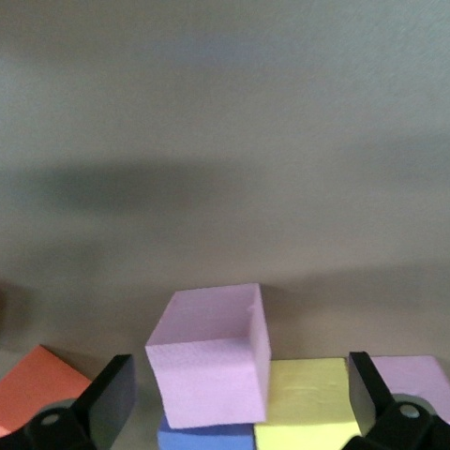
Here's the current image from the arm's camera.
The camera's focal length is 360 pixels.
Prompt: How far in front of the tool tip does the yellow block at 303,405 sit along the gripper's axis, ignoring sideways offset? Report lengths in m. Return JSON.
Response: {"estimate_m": 0.059}

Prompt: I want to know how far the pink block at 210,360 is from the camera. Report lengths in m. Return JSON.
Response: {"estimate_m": 0.200}

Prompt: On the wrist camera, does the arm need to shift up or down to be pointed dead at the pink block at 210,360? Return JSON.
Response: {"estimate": "down"}

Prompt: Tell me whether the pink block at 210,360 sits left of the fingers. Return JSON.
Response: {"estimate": true}

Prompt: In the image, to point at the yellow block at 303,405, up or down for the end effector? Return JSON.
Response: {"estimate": "down"}

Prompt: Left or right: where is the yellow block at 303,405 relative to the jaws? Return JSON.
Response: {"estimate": "right"}

